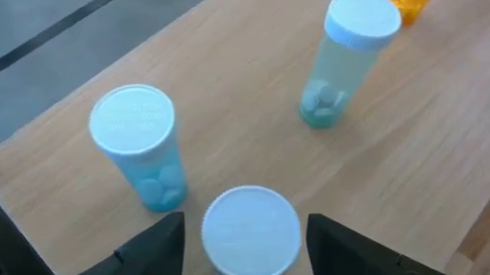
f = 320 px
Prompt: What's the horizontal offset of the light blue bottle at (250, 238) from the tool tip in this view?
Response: 0.003 meters left

